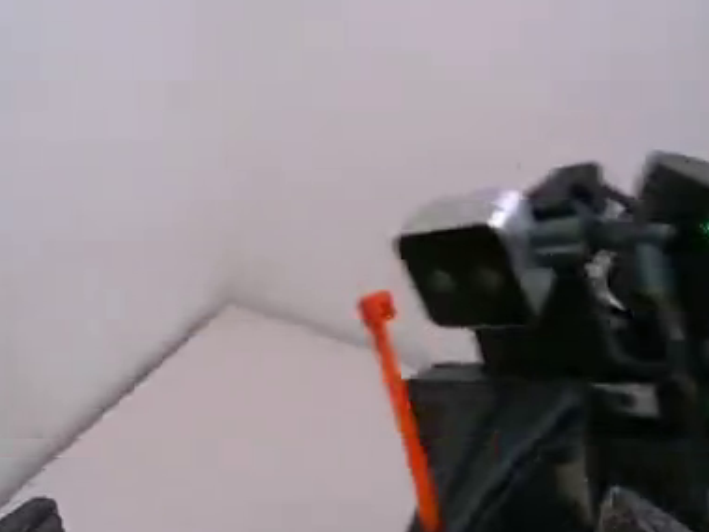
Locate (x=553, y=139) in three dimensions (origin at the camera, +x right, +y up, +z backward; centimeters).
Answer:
(23.4, 15.0, -87.0)

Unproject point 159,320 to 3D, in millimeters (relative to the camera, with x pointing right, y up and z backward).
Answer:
(-240, -67, -887)

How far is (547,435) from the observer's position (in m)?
0.22

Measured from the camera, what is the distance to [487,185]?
0.91 meters

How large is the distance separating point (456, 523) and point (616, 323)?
0.11 m

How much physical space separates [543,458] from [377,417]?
673mm

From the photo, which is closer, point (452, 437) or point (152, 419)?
point (452, 437)

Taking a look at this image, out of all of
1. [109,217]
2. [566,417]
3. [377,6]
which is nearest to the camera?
[566,417]

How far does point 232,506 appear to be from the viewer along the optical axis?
695mm

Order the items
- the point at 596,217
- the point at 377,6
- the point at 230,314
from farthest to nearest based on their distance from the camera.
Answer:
the point at 230,314 > the point at 377,6 > the point at 596,217

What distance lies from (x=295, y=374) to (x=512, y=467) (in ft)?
2.42

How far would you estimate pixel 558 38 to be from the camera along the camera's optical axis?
831 millimetres

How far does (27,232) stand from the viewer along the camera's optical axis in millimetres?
604

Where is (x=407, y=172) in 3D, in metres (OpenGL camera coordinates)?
(0.067, 0.119, -0.935)

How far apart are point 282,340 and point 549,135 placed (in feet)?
1.45

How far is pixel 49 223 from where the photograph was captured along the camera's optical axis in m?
0.63

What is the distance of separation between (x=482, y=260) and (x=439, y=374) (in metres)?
0.06

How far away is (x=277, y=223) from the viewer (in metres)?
1.01

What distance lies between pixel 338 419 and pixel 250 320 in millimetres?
240

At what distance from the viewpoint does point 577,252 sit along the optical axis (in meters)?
0.24

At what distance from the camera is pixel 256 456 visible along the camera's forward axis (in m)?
0.77

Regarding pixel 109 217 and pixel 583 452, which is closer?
pixel 583 452

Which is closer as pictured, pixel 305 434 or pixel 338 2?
pixel 305 434
